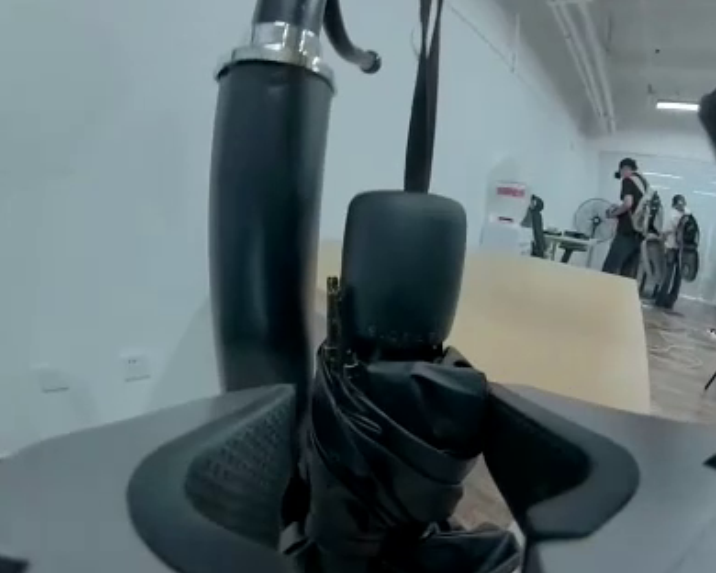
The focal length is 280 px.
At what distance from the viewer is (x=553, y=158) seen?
113.13 inches

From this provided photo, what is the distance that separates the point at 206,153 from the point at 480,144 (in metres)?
1.821

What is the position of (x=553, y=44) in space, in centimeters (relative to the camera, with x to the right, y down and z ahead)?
(243.7, -306.8, 224.5)

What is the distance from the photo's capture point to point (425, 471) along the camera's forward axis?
91 mm

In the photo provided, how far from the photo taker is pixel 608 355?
0.320 meters

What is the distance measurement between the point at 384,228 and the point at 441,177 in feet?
5.605

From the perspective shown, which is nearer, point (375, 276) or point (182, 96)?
point (375, 276)

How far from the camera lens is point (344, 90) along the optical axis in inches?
40.32

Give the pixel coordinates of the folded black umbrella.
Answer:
[384, 520]

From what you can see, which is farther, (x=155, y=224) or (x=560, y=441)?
(x=155, y=224)

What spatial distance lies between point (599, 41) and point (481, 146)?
306.1 cm

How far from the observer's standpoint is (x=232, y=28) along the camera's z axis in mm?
681

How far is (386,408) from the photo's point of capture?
0.096m

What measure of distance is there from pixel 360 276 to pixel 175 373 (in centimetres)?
114.5

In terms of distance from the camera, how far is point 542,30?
2013 mm

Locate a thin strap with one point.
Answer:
[426,46]

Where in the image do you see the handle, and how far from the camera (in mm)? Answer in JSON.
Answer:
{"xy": [401, 267], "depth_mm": 101}

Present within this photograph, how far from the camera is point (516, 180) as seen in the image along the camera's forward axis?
185.6 cm

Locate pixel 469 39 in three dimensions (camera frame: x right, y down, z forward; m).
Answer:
(0.746, -1.742, 1.420)

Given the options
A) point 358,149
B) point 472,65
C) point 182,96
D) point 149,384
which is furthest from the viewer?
point 472,65

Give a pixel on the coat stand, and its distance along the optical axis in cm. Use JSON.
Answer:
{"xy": [263, 247], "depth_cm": 11.5}
